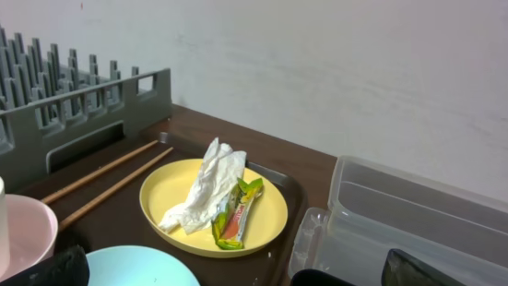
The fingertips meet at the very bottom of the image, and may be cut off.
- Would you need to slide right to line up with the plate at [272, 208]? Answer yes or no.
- yes
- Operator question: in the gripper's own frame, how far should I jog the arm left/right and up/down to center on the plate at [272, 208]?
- right 0.052 m, down 0.142 m
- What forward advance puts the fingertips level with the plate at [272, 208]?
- 0.261 m
